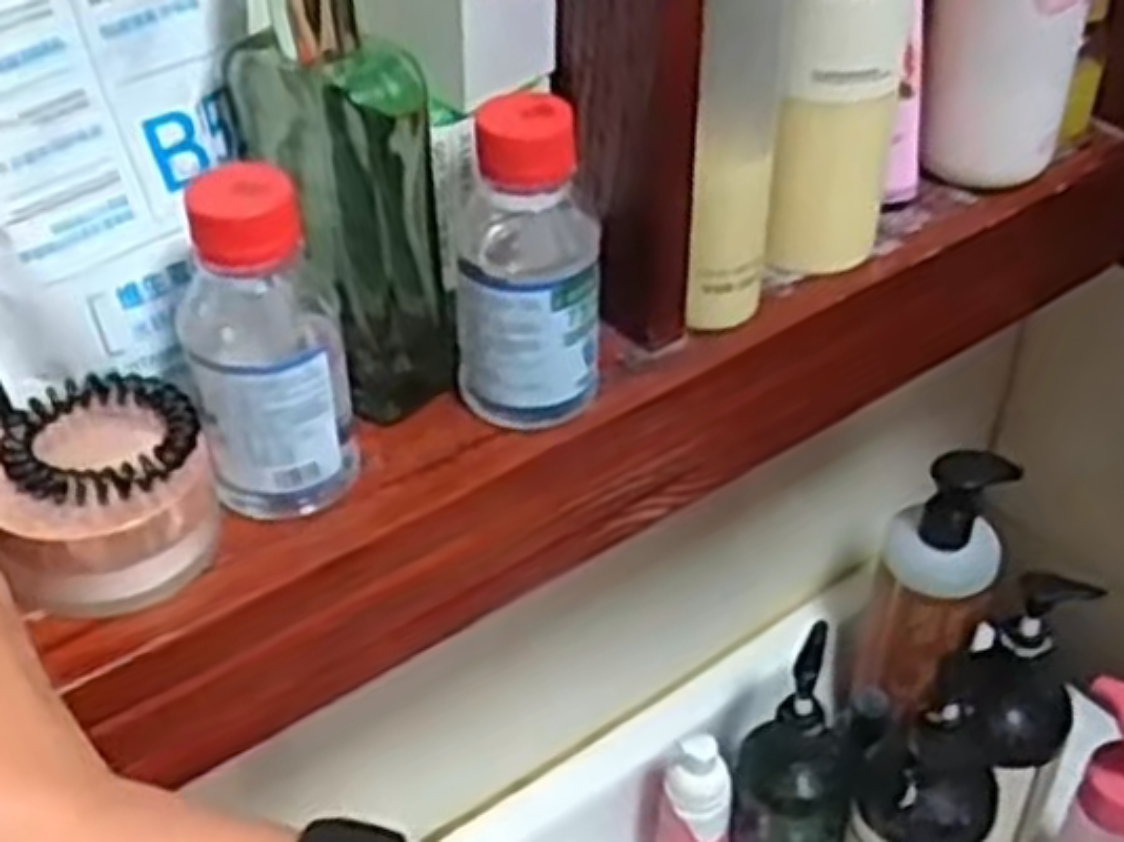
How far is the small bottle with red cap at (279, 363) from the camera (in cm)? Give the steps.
Edge pixels: (215, 167), (307, 516)
True span ≈ 10.4 cm
Span in the image = sqrt((307 - 215)^2 + (516 - 167)^2) = 361 px
Focal length ≈ 1480 px
Distance from the camera = focal length * true span / span in the image = 1480 * 10.4 / 361 = 42.6 cm
